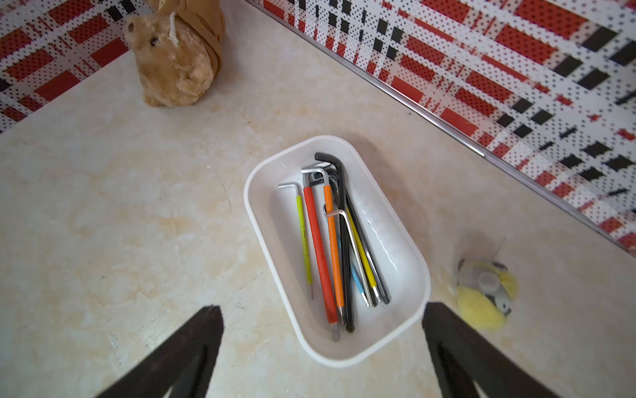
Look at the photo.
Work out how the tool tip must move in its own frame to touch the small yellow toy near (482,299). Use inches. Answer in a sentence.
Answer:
The TCP reaches the small yellow toy near (482,299) after a tool-frame translation of 7.8 in right, 5.4 in down and 5.1 in forward.
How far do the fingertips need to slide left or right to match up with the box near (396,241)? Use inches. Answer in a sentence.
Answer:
For the fingers to line up with the box near (396,241), the hand should shift 4.3 in right.
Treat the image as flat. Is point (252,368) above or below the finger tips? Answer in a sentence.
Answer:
Point (252,368) appears below the finger tips in the image.
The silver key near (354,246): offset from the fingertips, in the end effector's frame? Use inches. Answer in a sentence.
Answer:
The fingertips will meet the silver key near (354,246) after a gripper-frame move of 2.0 in right, 4.5 in down and 7.7 in forward.
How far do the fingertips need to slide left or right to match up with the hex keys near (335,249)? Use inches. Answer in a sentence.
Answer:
For the fingers to line up with the hex keys near (335,249), the hand should shift 0.9 in right.
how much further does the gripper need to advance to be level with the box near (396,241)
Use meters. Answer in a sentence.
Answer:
Looking down the gripper's axis, the fingertips are behind the box near (396,241) by 0.194 m.
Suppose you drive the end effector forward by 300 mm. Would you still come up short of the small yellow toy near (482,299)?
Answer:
no
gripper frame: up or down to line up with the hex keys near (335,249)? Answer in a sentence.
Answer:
To aim directly at the hex keys near (335,249), the end effector must shift, in its own frame, down.
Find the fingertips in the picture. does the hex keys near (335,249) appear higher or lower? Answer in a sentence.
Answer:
In the picture, the hex keys near (335,249) appears higher than the fingertips.
